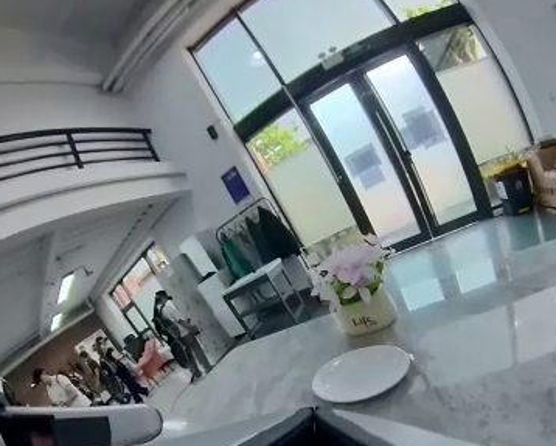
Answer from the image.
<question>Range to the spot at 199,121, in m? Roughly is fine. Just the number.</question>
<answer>3.44</answer>
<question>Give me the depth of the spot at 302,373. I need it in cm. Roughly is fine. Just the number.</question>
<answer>41</answer>
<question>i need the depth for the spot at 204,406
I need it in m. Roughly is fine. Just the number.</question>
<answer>0.48</answer>
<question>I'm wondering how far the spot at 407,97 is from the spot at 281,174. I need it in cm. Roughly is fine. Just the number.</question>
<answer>193</answer>
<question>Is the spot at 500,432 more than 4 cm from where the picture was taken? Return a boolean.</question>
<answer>True</answer>
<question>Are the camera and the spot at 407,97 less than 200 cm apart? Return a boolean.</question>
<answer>False</answer>
